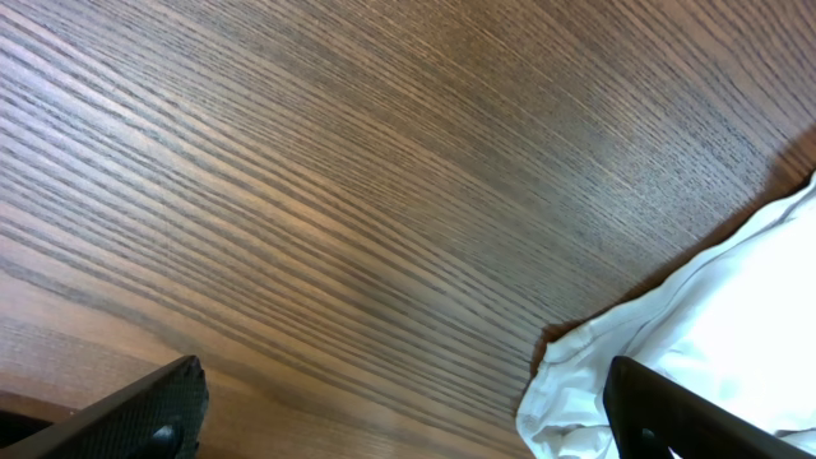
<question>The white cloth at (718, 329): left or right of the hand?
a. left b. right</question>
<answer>b. right</answer>
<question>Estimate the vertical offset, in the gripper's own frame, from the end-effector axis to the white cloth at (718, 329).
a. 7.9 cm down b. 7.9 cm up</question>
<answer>a. 7.9 cm down</answer>
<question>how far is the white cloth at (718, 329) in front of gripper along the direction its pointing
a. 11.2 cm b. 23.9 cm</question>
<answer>a. 11.2 cm</answer>
